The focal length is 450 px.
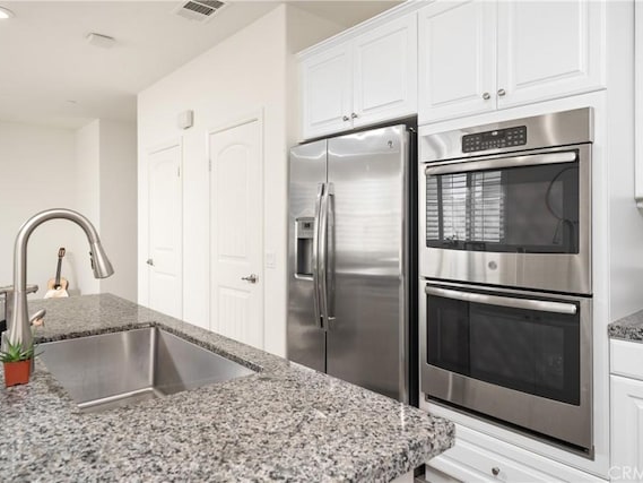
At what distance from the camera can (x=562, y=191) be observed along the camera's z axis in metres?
1.65

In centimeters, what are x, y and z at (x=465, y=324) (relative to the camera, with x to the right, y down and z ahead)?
(62, 36, 195)

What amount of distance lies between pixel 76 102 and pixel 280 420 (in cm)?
529

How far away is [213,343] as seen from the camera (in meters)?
1.41

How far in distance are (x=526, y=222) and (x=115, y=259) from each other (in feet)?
17.8

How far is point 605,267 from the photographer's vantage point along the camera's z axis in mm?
1587

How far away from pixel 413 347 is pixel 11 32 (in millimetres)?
3481

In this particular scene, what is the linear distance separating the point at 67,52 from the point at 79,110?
196 cm

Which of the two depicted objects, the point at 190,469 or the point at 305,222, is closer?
the point at 190,469

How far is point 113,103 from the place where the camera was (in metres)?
5.06

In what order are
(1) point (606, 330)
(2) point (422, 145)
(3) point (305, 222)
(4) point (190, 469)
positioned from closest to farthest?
(4) point (190, 469) < (1) point (606, 330) < (2) point (422, 145) < (3) point (305, 222)

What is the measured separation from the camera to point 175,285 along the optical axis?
159 inches

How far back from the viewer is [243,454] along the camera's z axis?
70cm

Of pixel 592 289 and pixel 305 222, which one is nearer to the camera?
pixel 592 289

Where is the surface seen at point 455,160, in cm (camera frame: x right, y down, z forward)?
(58, -35, 196)

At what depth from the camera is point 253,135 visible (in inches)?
121

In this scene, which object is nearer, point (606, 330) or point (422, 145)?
point (606, 330)

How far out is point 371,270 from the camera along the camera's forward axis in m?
2.24

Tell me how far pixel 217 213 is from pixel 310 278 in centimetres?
122

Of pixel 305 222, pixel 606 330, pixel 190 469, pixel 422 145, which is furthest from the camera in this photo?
pixel 305 222

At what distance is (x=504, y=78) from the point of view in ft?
6.00

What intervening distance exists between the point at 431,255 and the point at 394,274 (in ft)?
0.66

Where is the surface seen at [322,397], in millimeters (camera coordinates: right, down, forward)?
(2, 328, 944)
